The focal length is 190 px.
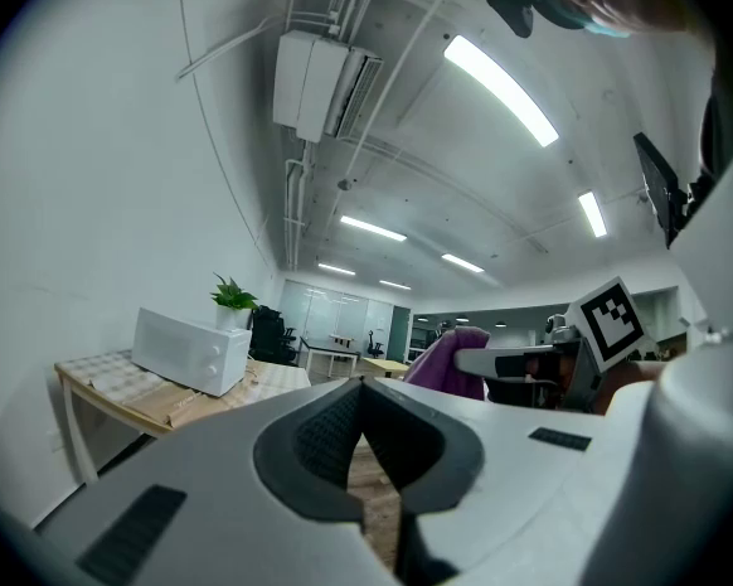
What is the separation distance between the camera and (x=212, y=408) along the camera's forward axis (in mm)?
480

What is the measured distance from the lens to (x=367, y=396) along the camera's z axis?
10.0 cm

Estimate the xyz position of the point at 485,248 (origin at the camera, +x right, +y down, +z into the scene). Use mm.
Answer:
(2932, -1064, 4211)

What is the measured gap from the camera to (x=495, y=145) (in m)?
1.679

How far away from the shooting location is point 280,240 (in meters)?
4.484

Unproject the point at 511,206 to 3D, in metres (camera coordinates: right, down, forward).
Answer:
(2.444, -1.426, 2.581)

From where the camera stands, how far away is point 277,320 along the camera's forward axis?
2.716 m

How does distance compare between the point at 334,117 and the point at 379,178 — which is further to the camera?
the point at 379,178

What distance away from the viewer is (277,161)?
2360 millimetres

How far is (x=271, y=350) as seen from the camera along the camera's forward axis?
2402 millimetres

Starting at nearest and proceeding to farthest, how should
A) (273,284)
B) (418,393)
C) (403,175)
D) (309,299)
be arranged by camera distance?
(418,393), (403,175), (273,284), (309,299)

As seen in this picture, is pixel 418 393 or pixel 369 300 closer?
pixel 418 393

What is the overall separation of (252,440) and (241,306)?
32.17 inches

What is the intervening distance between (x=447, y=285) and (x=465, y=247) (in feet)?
6.811

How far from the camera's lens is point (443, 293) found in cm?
639.6

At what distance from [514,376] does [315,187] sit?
160.66 inches

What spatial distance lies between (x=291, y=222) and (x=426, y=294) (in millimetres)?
5084

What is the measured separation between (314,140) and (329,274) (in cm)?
481.1

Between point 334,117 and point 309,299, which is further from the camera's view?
point 309,299

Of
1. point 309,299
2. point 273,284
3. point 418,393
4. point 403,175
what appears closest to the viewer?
point 418,393

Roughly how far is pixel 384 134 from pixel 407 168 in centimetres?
61.0

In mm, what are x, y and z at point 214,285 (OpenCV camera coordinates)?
(-1590, -70, 1664)

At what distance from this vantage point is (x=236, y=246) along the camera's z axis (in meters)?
1.988
